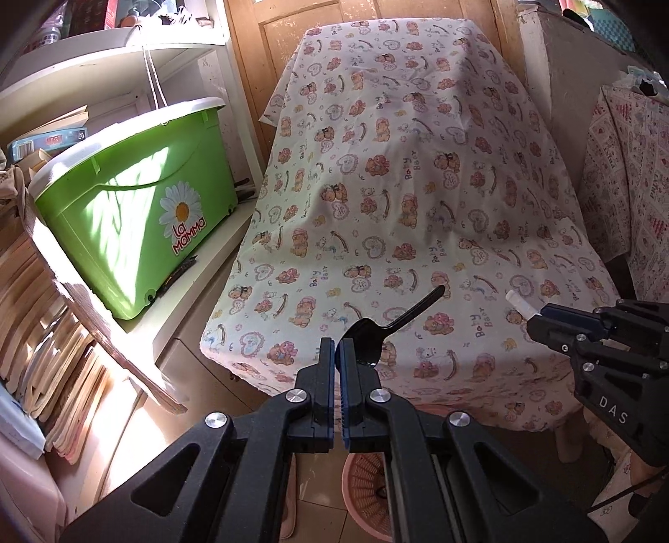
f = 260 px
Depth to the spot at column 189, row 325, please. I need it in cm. About 36 centimeters
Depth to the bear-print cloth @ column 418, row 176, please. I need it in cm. About 32 centimeters
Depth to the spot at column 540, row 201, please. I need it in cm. About 32 centimeters
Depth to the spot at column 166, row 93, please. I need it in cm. About 44 centimeters
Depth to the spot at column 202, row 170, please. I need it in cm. About 42 centimeters
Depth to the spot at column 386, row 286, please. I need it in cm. About 31 centimeters
